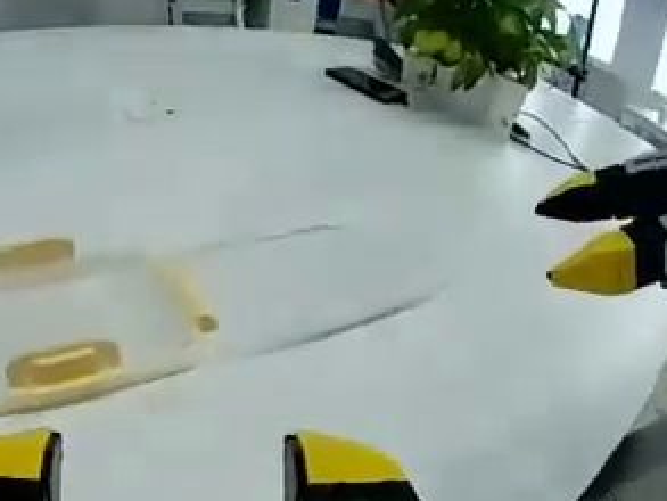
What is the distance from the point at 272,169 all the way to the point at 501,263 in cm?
26.1

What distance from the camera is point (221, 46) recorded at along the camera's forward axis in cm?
95.1

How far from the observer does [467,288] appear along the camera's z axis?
0.418m

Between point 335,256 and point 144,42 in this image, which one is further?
point 144,42

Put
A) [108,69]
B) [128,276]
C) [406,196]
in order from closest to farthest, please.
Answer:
[128,276] < [406,196] < [108,69]

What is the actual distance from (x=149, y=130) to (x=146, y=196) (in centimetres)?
15.5

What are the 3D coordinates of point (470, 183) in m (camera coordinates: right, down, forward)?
(0.186, -0.083, 0.622)

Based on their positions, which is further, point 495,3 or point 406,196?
point 495,3

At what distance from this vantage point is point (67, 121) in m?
0.486

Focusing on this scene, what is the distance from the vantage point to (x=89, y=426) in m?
0.213

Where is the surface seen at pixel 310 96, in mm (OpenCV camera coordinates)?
(-30, -249, 765)

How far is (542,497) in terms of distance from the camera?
0.256 metres

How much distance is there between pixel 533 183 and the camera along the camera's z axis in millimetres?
700

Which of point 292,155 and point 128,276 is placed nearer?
point 128,276

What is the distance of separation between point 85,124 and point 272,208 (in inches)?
10.03

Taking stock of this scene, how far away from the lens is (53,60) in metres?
0.676

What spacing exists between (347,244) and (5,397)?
294 millimetres

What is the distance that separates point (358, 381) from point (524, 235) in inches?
13.21

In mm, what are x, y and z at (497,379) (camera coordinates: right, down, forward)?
(125, 92, 333)

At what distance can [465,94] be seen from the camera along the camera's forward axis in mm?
847

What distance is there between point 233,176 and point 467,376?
0.959ft

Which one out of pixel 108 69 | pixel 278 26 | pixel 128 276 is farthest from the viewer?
pixel 278 26

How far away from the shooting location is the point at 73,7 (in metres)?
0.939
